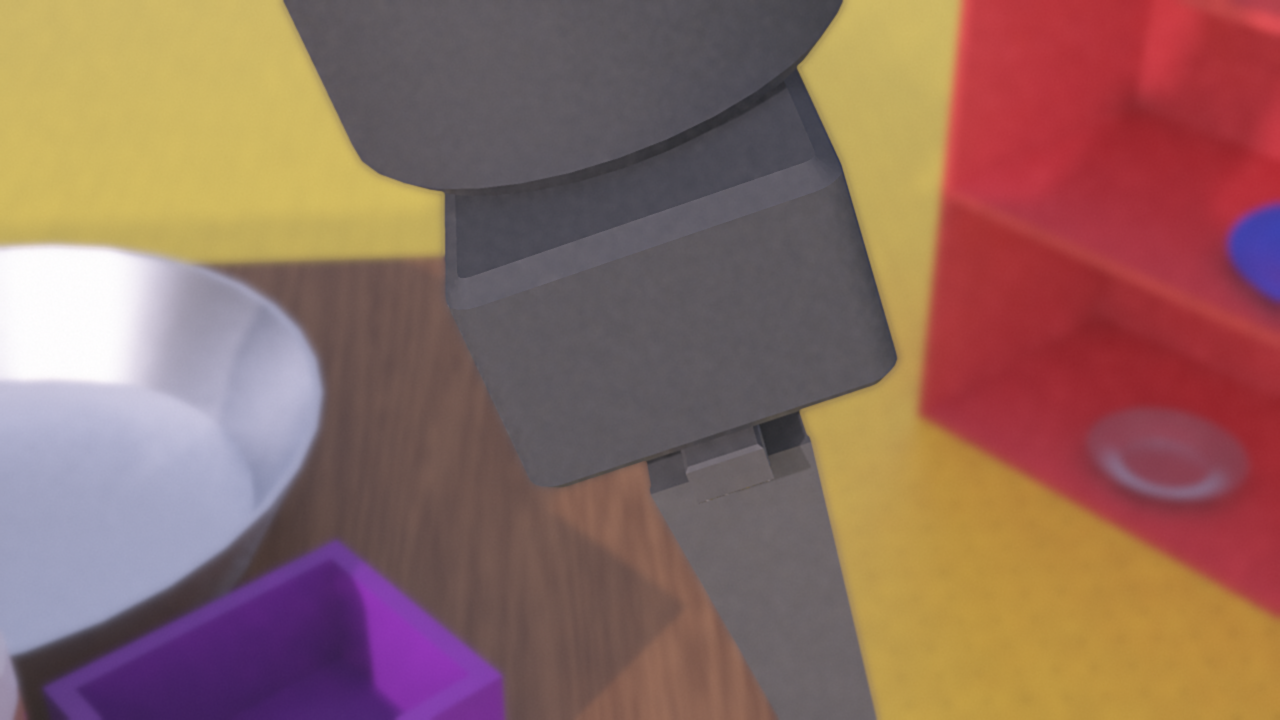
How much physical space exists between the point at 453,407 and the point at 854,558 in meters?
0.99

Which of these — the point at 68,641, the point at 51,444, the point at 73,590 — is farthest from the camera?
the point at 51,444

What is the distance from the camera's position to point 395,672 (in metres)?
0.48

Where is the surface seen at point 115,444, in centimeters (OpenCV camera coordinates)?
(-18.6, 3.0, 59.5)

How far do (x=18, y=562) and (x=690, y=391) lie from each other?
402 mm

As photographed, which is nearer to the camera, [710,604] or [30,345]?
[710,604]

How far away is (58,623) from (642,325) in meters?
0.38

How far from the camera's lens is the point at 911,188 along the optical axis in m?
2.20

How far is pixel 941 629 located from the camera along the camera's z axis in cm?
147.4

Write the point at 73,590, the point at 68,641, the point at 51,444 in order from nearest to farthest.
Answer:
the point at 68,641 < the point at 73,590 < the point at 51,444

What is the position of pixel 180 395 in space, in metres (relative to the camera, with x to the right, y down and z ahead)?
(-0.170, 0.013, 0.619)

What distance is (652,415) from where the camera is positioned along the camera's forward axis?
0.20 m

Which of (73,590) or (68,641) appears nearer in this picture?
(68,641)

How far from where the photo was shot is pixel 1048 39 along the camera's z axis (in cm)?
160.8

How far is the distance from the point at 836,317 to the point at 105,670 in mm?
310

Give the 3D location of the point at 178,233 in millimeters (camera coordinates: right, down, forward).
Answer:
(-577, -158, 2097)

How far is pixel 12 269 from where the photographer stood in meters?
0.63

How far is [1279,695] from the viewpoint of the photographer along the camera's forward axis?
140.5 centimetres

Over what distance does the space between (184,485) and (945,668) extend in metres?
0.98

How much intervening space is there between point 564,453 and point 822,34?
0.198 ft

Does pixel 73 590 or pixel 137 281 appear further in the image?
pixel 137 281

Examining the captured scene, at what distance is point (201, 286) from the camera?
616 mm

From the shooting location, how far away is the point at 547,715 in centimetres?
48.7
